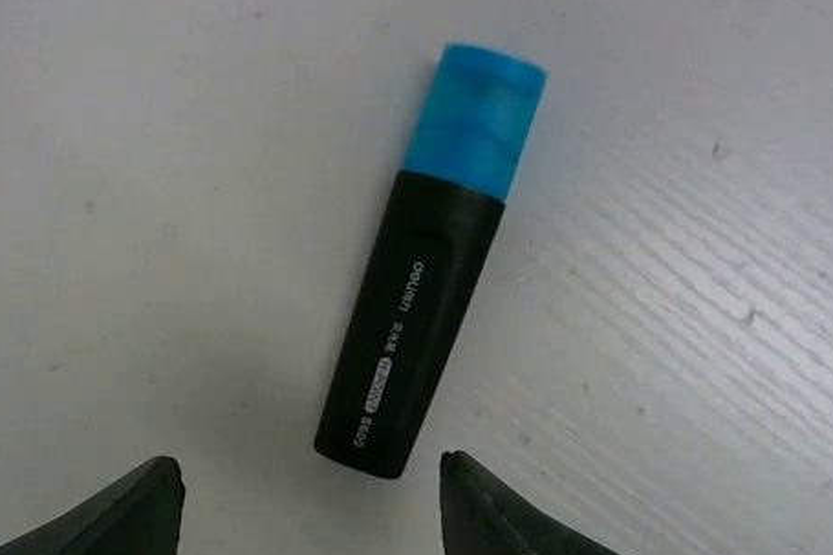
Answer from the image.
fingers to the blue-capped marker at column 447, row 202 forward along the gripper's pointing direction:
0.059 metres.
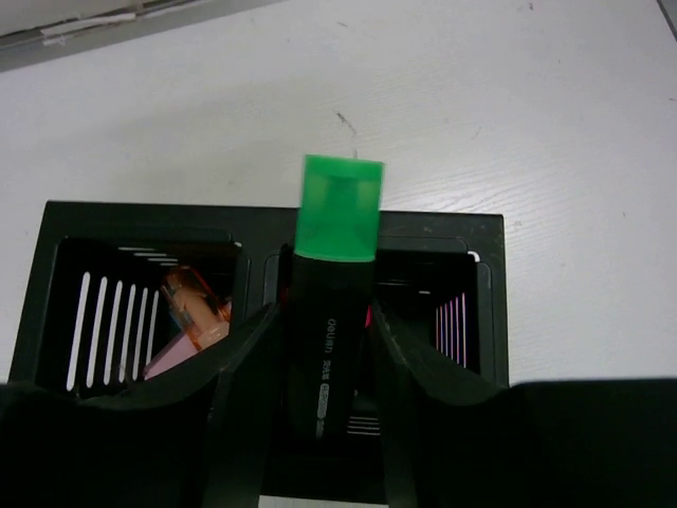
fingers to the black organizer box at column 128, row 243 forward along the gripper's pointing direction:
0.037 metres.
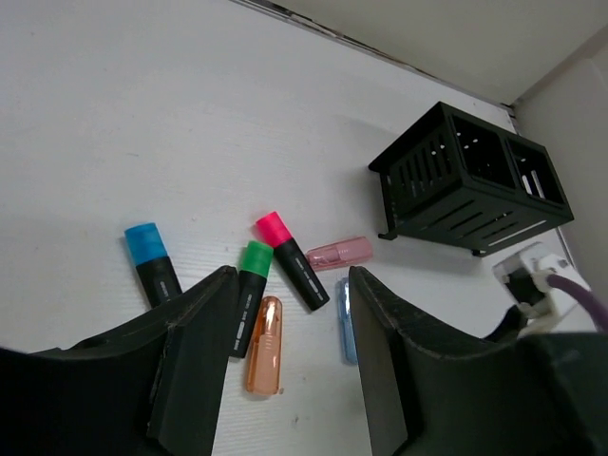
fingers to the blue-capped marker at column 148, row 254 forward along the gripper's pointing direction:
0.092 metres.
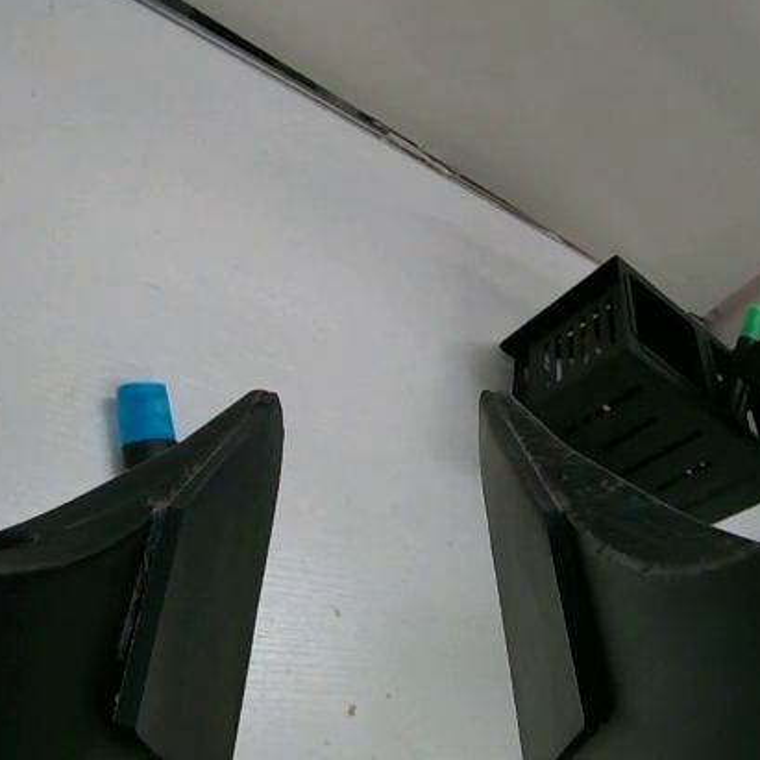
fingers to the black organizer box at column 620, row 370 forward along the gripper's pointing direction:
0.197 metres.
